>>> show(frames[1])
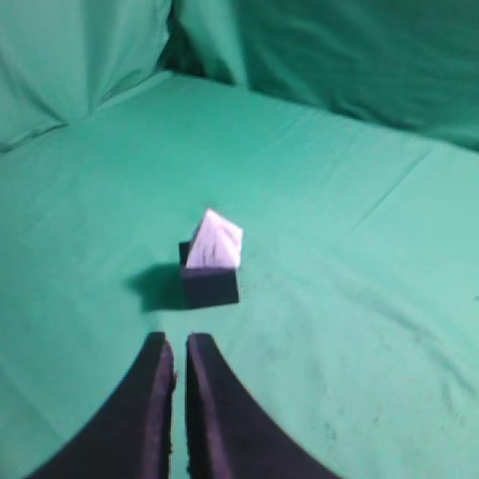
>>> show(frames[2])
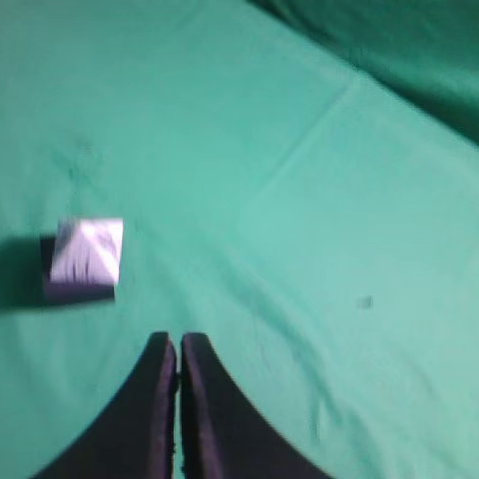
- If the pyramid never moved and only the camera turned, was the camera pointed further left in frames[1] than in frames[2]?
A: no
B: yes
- B
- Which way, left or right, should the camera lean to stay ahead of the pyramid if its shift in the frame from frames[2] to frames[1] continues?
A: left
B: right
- B
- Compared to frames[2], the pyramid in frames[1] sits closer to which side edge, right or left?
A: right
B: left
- A
